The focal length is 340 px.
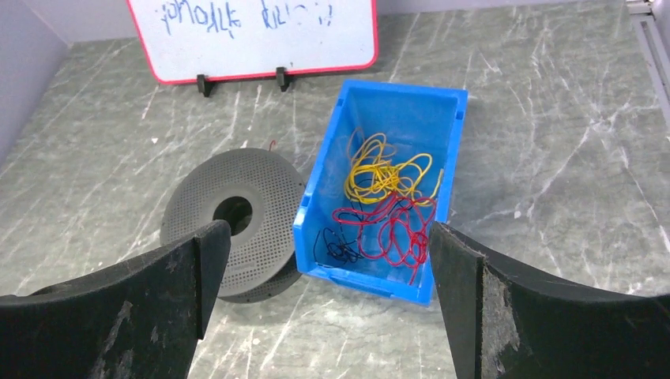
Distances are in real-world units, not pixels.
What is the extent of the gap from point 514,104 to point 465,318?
484 millimetres

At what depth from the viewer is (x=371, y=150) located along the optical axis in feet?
1.61

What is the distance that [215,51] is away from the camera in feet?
1.91

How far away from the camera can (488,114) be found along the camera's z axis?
1.656 feet

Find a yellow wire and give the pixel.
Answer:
(383, 174)

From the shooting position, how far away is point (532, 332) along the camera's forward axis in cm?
6.8

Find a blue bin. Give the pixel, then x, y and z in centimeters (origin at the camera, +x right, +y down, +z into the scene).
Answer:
(442, 106), at (12.4, -9.8, 41.6)

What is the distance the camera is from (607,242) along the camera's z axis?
15.86 inches

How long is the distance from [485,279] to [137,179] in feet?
2.04

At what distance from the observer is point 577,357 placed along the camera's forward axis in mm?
59

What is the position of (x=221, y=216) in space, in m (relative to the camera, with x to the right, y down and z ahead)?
(-0.160, 0.039, 0.459)

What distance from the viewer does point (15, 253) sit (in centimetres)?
55.8

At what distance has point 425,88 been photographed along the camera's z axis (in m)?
0.41

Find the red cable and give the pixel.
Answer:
(389, 229)

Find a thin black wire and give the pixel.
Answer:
(338, 245)

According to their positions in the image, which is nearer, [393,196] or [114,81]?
[393,196]

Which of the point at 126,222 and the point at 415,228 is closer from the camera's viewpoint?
the point at 415,228

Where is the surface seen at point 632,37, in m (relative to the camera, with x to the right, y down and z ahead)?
(0.443, -0.229, 0.515)

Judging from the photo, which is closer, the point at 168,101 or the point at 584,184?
the point at 584,184

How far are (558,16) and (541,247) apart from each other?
1.307ft

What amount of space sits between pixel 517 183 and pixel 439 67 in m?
0.23
